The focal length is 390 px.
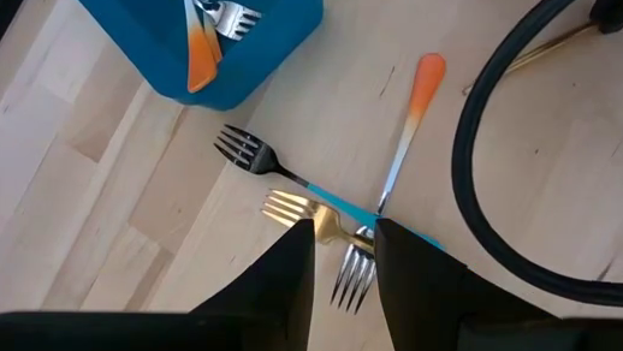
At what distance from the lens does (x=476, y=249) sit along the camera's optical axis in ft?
0.79

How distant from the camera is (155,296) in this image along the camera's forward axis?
27.5 centimetres

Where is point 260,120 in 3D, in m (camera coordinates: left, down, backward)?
(0.036, -0.039, -0.275)

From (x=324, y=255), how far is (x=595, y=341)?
225 millimetres

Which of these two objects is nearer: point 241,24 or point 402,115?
point 402,115

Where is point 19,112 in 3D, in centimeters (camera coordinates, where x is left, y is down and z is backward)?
(24.1, -5.2, -31.4)

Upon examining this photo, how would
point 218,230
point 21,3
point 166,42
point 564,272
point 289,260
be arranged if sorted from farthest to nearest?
point 21,3, point 166,42, point 218,230, point 564,272, point 289,260

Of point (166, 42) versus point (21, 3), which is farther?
point (21, 3)

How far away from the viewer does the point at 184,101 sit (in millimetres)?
227

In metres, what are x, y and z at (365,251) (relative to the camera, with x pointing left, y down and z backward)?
(-0.034, 0.049, -0.251)

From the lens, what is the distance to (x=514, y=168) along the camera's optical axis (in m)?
0.24

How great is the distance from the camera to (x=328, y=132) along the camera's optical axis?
0.871 ft

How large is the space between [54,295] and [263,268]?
11.56 inches

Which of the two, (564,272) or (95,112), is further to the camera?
(95,112)

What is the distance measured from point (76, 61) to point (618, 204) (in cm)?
39.7

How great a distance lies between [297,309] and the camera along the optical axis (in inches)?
2.62

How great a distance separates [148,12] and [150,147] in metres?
0.11

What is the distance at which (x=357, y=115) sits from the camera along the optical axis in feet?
0.86

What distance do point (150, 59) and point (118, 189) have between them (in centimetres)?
10.1

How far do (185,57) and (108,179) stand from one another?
0.11 metres

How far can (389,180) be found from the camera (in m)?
0.25

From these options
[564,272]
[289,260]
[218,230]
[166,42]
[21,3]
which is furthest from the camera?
[21,3]

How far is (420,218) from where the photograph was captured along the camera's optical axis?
249 mm
